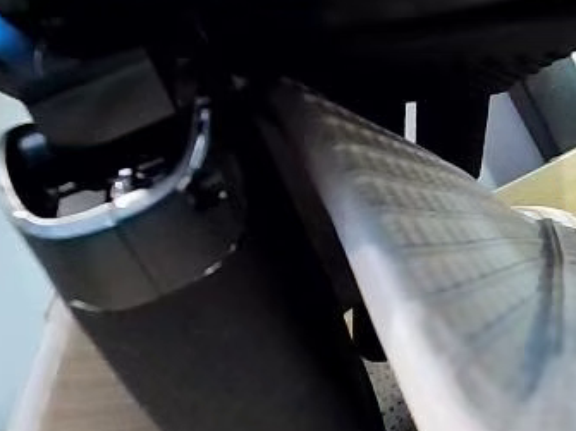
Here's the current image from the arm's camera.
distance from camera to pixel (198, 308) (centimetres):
6.3
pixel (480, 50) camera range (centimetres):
6.3
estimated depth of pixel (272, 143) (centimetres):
6.8
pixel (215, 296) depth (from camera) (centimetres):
6.3
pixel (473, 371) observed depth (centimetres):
4.8
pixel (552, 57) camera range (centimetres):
6.5
